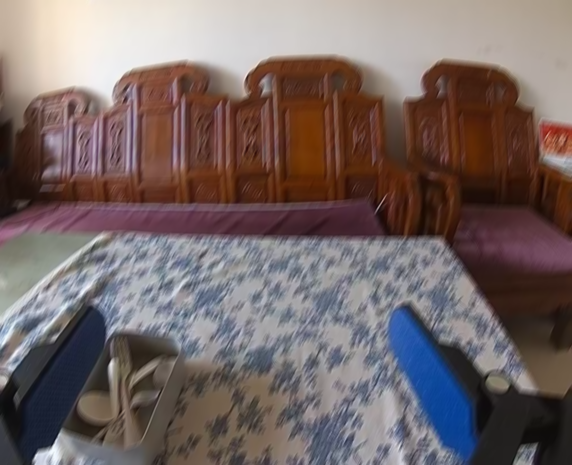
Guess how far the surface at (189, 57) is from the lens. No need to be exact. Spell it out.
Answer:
One hundred forty-nine centimetres.
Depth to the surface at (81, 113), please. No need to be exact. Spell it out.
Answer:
One hundred fifty-nine centimetres.
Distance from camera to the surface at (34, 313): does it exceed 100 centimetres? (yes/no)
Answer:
No.
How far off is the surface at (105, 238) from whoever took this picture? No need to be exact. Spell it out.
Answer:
Ninety-two centimetres.
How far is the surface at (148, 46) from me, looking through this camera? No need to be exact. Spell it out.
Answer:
One hundred forty-eight centimetres.
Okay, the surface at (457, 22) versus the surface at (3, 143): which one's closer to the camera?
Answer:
The surface at (457, 22).
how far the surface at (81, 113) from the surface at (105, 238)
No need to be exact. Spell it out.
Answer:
One hundred eleven centimetres.
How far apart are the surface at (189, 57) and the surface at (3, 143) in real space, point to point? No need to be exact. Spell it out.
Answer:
One hundred forty centimetres.
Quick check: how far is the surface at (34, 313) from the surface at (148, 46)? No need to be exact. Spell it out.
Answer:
One hundred forty-four centimetres.
